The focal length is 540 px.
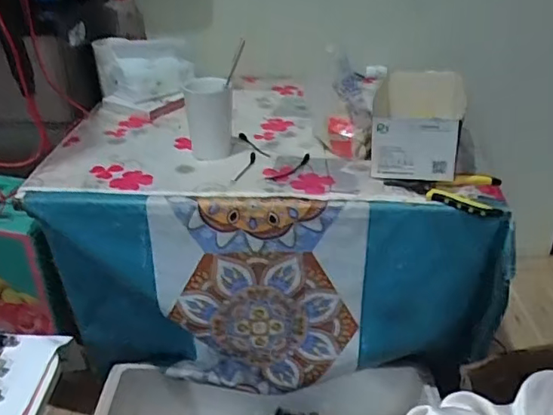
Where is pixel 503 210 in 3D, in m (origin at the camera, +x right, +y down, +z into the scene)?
(0.317, 0.004, 0.764)

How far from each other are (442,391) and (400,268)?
262 millimetres

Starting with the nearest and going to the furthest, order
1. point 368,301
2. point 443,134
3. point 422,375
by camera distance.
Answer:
point 443,134 < point 368,301 < point 422,375

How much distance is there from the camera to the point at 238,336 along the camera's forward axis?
0.878 meters

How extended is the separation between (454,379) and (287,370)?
28.1cm

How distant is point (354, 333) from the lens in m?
0.878

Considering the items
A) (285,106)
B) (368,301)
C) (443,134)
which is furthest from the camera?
(285,106)

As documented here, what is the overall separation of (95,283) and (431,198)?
21.24 inches

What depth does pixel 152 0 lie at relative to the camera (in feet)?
3.963

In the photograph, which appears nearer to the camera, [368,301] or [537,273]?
[368,301]

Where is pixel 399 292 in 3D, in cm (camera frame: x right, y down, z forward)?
(19.2, 13.2, 85.0)

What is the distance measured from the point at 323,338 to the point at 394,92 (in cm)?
48.2

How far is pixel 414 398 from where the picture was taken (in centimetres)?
104.0

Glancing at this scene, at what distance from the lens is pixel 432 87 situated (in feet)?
3.327

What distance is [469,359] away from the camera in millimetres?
902

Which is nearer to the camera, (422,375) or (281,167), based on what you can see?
(281,167)

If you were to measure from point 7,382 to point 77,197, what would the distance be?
321 millimetres

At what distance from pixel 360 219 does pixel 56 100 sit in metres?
0.553

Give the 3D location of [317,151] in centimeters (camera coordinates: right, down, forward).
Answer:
(7.0, -9.5, 91.8)

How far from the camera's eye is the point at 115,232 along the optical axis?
0.800 metres

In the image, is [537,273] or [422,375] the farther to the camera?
[537,273]

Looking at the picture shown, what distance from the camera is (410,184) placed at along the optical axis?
0.807m

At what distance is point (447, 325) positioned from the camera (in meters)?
0.877
